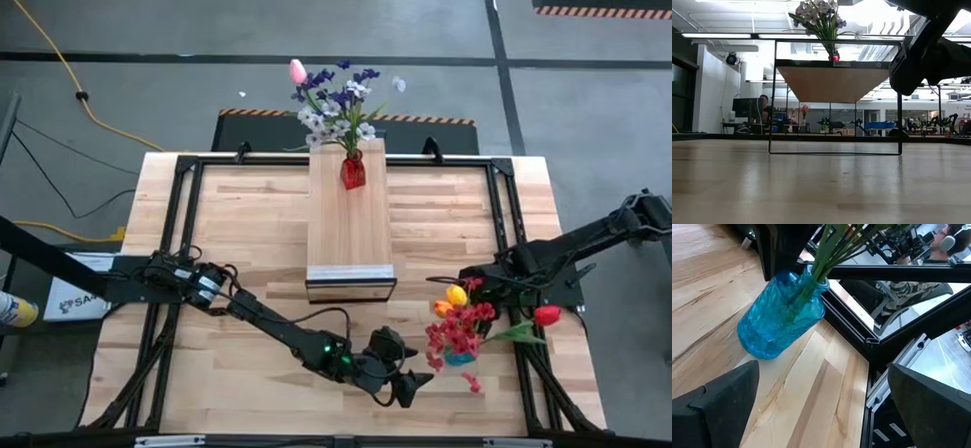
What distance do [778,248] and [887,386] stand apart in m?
0.26

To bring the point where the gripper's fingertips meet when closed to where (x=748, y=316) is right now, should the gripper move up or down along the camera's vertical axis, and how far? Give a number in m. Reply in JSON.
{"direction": "up", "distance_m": 0.040}

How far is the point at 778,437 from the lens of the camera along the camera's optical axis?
0.19 m

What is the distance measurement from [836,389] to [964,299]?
22.7cm

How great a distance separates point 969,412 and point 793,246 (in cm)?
20.3

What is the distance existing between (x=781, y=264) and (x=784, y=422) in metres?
0.17

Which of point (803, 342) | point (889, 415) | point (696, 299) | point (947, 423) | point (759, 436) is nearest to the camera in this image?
point (947, 423)

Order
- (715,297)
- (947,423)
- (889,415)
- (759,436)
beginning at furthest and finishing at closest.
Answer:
(889,415) > (715,297) > (759,436) > (947,423)

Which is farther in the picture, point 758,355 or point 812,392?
point 812,392

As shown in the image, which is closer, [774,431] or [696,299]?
[774,431]

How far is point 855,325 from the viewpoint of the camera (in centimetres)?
42.8

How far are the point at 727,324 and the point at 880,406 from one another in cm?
25.9

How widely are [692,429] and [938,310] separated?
0.36 meters

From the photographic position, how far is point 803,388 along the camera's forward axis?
0.25m

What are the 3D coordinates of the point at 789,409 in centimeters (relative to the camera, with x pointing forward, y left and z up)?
(21.7, 3.5, -8.0)

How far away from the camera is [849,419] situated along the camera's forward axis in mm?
272

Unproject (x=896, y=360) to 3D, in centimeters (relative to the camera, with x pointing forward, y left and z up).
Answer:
(34.6, -12.5, -4.0)

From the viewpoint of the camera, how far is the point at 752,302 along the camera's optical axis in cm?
27.2

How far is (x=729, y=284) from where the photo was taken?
10.24 inches

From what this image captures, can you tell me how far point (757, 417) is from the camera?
0.19 m

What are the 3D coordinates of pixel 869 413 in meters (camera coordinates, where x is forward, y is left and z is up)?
(0.311, -0.072, -0.118)

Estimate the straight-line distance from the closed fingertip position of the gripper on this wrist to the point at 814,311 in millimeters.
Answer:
101

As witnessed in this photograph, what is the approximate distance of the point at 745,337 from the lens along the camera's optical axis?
21.9 centimetres

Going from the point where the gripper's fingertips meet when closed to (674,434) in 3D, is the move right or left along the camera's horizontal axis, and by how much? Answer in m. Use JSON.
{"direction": "left", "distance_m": 0.039}

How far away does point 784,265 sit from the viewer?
21.7 centimetres

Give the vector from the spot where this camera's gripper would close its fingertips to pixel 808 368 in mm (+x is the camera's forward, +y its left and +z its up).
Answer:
(165, 21, -25)

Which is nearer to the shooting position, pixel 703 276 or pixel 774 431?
pixel 774 431
